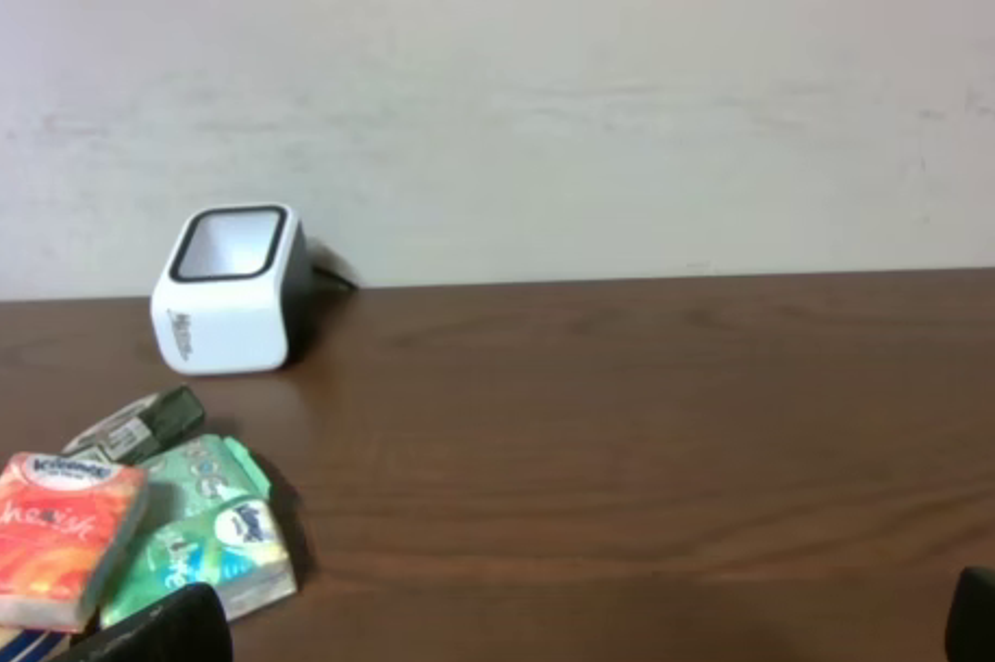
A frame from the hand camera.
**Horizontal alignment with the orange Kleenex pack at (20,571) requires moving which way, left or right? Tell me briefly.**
Left!

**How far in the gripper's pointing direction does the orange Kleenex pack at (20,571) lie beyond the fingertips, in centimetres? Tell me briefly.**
13.5 cm.

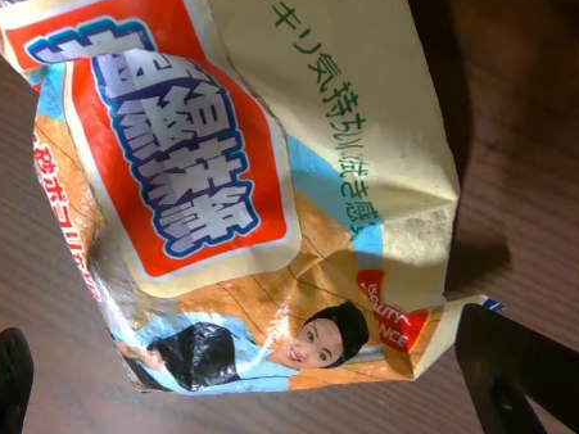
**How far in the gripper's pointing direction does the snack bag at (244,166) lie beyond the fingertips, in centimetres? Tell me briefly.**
2.4 cm.

